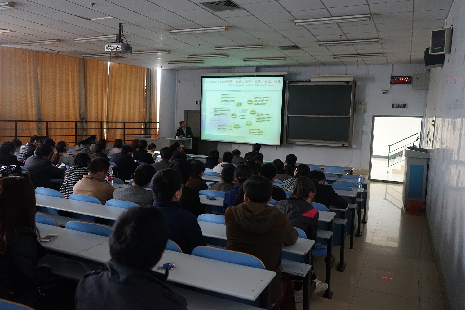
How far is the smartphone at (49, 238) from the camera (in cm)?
228.6
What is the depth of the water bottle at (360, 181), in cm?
601.3
